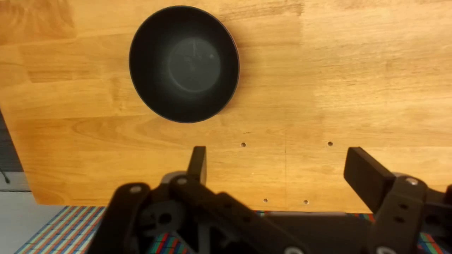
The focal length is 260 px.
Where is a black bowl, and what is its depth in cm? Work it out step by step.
Position in the image: (184, 67)
Edges: (129, 64), (238, 64)
Size in pixels = 238 - 129 = 109 px
Physical size: about 17.8 cm
Depth = focal length * physical size / size in pixels = 260 * 17.8 / 109 = 42.5 cm
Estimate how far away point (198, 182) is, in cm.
11.4
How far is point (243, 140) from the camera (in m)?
0.505
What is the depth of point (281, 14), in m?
0.419
